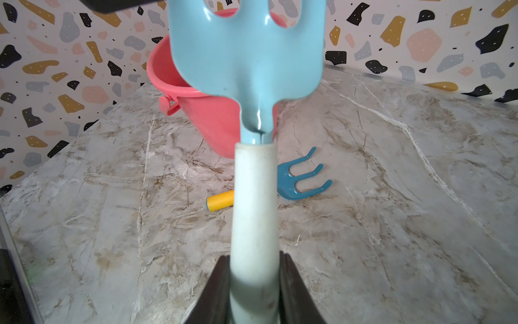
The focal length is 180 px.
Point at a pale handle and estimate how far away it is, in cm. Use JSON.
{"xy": [256, 253], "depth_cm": 7.0}
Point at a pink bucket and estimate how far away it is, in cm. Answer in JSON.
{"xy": [213, 112], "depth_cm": 25.3}
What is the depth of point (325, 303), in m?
0.235
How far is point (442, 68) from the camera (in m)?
0.374
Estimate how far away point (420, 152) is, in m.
0.315
